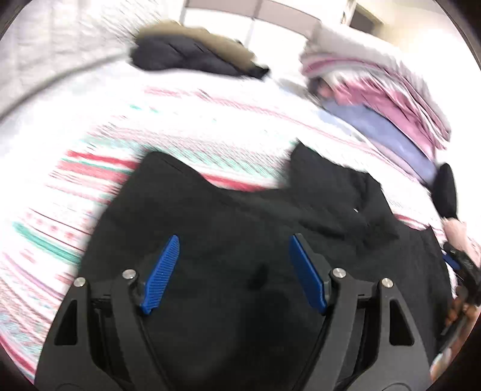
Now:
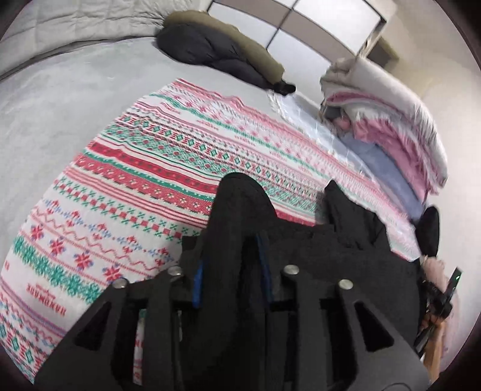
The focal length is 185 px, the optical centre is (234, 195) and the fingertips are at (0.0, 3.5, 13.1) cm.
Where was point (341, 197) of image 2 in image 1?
[311, 159]
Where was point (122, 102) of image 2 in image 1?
[94, 118]
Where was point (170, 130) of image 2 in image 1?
[130, 131]
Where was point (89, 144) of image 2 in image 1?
[65, 152]
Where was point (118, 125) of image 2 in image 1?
[89, 136]
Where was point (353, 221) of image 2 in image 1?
[333, 183]
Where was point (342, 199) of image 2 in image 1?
[313, 160]
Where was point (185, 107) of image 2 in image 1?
[147, 109]
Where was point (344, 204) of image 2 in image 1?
[316, 165]
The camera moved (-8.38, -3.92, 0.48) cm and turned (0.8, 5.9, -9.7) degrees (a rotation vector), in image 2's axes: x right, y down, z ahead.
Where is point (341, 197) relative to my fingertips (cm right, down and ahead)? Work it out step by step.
In image 1: (311, 159)
Lens distortion: too large to triangulate
Depth: about 30.3 cm
Right of the camera: about 19.8 cm
Down from the camera: about 0.3 cm
Offset = (right, down, depth) - fingertips = (19.8, 0.3, 30.3) - (0.0, 3.5, 13.1) = (19.8, -3.2, 17.2) cm
If I closed now, would that point be between the fingertips? no
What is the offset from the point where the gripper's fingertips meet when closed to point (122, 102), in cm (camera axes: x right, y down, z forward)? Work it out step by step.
In image 1: (94, 118)
Lens distortion: too large to triangulate
Depth: about 22.0 cm
Right of the camera: about -17.1 cm
Down from the camera: about -14.3 cm
Offset = (right, down, depth) - fingertips = (-17.1, -14.3, 22.0) - (0.0, 3.5, 13.1) = (-17.1, -17.8, 8.9) cm
If I closed now, would that point be between the fingertips? no
